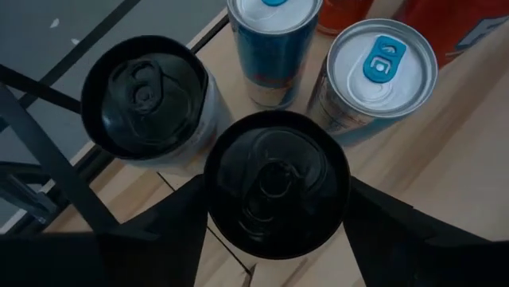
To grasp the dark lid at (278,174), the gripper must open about 2.1 inches.
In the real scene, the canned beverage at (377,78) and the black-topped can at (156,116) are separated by 3.8 inches, point to point.
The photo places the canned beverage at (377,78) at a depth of 4.6 inches.
